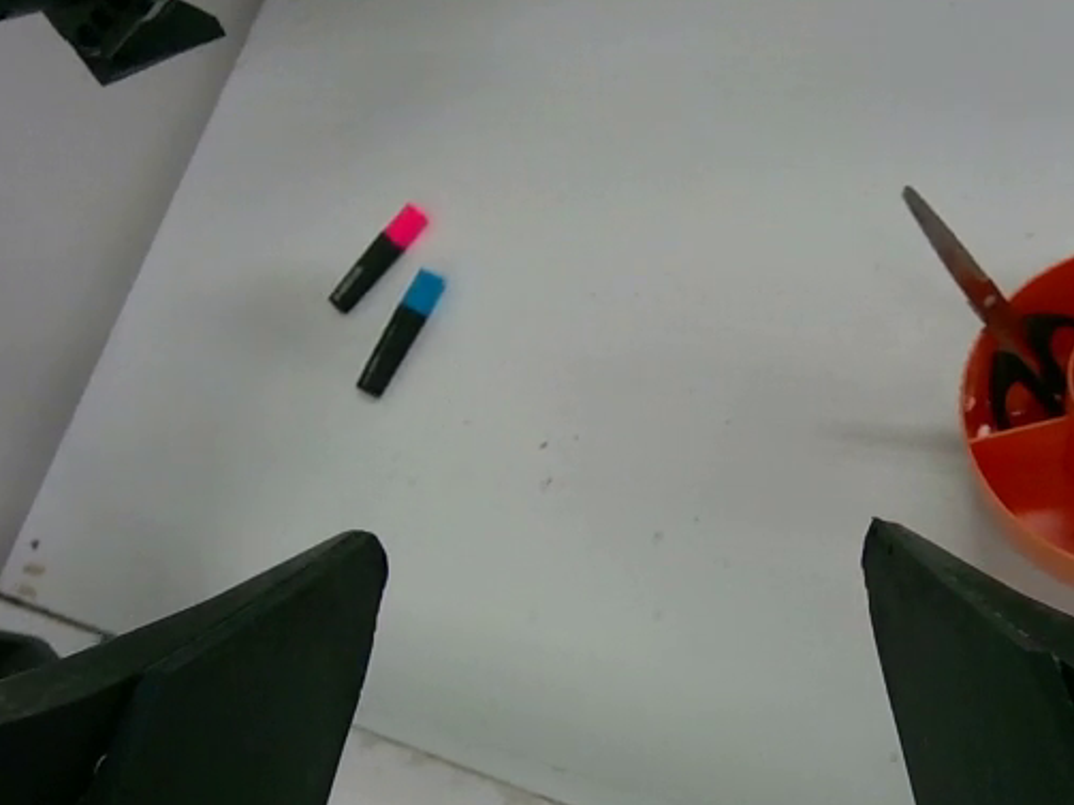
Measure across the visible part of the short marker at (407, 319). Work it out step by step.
Physical span: about 10.5 cm
Opposite edges: (364, 392), (436, 273)
Apparent span = sqrt((436 - 364)^2 + (392 - 273)^2) = 139 px
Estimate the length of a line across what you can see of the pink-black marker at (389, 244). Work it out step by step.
Physical span: about 10.5 cm
Opposite edges: (335, 307), (421, 209)
Apparent span = sqrt((421 - 335)^2 + (307 - 209)^2) = 130 px
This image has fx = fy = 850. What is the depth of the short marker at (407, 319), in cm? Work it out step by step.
Distance = focal length * physical span / apparent span = 850 * 10.5 / 139 = 64.2 cm
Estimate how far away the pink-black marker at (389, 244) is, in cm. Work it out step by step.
Distance = focal length * physical span / apparent span = 850 * 10.5 / 130 = 68.7 cm
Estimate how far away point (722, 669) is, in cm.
46.8
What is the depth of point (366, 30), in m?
0.820
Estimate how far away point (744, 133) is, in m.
0.591
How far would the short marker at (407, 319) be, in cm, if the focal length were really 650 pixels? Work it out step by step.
Distance = focal length * physical span / apparent span = 650 * 10.5 / 139 = 49.1 cm
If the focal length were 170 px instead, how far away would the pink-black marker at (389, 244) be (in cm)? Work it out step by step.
Distance = focal length * physical span / apparent span = 170 * 10.5 / 130 = 13.7 cm
